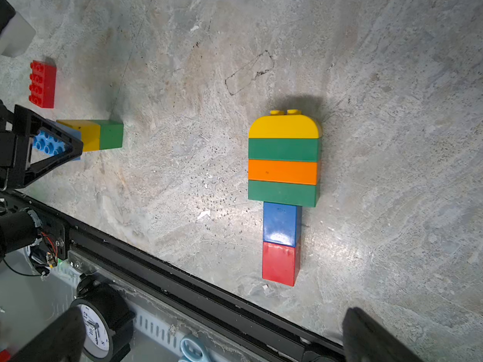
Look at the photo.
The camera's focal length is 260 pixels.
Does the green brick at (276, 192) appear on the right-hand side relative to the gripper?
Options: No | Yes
Yes
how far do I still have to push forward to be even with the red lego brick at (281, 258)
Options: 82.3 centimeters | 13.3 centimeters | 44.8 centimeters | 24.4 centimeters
13.3 centimeters
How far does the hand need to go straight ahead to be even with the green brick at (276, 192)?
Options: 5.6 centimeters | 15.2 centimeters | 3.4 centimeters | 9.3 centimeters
15.2 centimeters
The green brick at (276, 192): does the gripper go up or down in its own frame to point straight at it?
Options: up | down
down
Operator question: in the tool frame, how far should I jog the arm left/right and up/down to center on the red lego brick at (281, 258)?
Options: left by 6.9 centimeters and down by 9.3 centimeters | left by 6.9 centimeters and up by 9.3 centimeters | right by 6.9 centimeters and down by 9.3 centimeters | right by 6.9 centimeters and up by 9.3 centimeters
right by 6.9 centimeters and down by 9.3 centimeters
